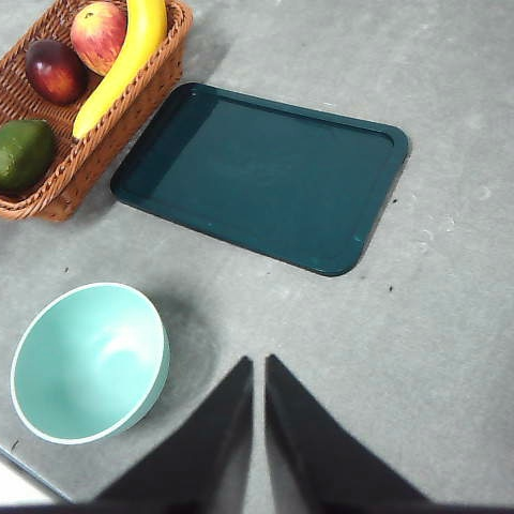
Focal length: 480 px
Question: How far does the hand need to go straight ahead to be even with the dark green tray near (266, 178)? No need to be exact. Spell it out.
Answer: fourteen inches

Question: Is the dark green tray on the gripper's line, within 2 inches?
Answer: yes

